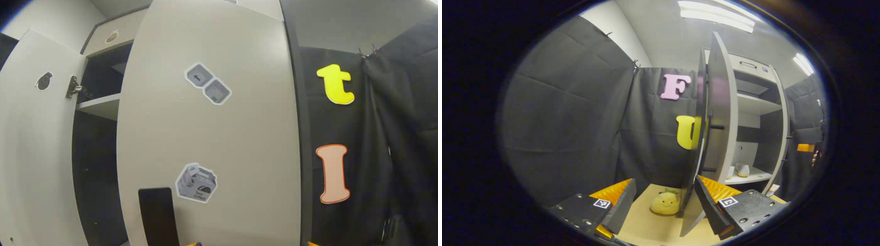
what depth is point (200, 169) at
In m, please. Number only.
Answer:
0.271
Estimate depth: point (275, 136). In m, please. Number only.
Answer:
0.280
please estimate depth for point (370, 132)
In m, please. Number only.
Answer:
0.800
Point (417, 218) — depth in m? Number only.
Answer:
0.423
Give the depth of point (340, 158) relative to the camera. In m, please. Number only.
Answer:
0.789
From the camera's point of view, which is nearer: point (412, 224) or point (184, 129)?
Answer:
point (184, 129)
Find the real distance, not the image one, between point (184, 129) and point (275, 136). In m, please. Number only.
Answer:
0.131
